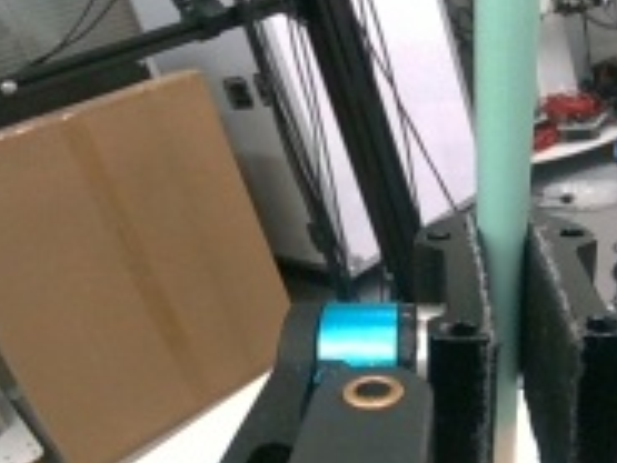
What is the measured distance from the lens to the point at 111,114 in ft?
6.313

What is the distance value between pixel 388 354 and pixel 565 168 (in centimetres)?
309.1

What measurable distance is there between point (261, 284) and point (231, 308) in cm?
11.4

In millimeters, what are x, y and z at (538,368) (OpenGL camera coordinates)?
(30, -18, -90)

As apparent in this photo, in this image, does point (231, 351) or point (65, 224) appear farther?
point (231, 351)

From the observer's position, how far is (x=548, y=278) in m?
0.087

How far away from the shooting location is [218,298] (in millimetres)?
2110

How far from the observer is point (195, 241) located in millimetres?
2063

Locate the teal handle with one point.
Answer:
(508, 64)

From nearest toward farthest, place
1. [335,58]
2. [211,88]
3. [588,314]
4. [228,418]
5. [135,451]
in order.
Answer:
[588,314], [228,418], [335,58], [135,451], [211,88]

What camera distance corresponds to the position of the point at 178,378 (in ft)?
6.814

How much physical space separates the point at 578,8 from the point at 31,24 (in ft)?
6.765

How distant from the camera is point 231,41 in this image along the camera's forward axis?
89.96 inches

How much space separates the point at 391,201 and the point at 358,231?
0.262 m

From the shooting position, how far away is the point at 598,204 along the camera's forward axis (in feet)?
8.227

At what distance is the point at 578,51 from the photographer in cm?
338.3

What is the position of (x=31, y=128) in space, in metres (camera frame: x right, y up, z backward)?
(-0.642, 0.243, -1.836)

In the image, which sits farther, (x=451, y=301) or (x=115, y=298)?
(x=115, y=298)
